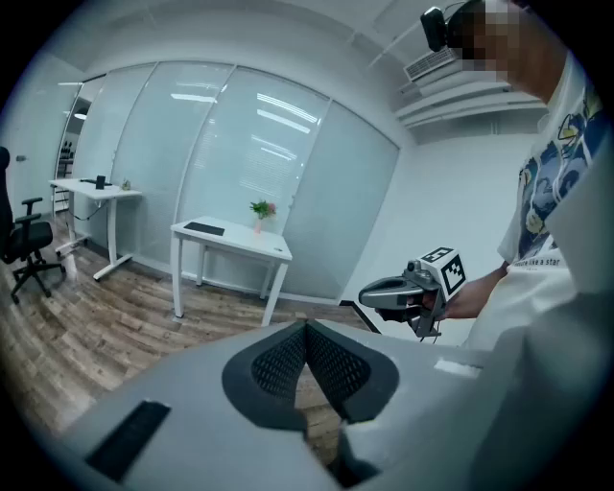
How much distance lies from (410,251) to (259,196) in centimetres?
184.4

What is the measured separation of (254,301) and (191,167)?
5.318 feet

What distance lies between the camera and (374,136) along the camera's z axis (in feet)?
5.006

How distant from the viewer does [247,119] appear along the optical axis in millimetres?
1145

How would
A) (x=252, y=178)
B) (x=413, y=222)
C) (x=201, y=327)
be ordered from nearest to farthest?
1. (x=201, y=327)
2. (x=252, y=178)
3. (x=413, y=222)

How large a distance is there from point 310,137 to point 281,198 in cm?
75.4

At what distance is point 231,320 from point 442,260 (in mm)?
1532

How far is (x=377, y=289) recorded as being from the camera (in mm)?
252

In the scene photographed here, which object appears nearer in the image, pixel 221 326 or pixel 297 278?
pixel 221 326

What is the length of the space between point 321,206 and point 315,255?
23.37 inches

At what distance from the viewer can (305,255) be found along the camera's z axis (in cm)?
173.4

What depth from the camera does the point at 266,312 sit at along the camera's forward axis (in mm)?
1147

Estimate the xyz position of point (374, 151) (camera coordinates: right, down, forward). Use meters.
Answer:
(0.865, -1.201, 1.586)

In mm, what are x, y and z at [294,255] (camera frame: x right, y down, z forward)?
(-159, 128, 1696)

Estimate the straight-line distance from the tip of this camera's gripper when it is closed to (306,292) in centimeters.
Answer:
187.4

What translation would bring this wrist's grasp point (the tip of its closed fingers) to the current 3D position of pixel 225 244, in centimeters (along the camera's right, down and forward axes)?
(-53.1, -5.8, 74.8)

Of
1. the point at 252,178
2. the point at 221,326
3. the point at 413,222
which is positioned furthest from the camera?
the point at 413,222

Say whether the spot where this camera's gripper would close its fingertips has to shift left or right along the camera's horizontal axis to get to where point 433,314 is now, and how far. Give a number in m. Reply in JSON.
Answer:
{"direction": "right", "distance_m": 0.202}

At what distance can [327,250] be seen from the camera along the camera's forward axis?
5.884 ft

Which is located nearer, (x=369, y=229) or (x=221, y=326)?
(x=221, y=326)

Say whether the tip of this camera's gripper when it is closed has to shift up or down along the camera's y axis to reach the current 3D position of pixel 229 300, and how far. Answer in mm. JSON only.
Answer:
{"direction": "down", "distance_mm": 562}

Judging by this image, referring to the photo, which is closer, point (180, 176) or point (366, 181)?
point (180, 176)

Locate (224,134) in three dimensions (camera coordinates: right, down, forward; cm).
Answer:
(-84.4, -111.5, 113.5)

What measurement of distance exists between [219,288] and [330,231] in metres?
1.505

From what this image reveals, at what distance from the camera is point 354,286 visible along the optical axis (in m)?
2.051

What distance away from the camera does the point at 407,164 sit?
5.698 feet

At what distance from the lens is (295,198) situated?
1518 mm
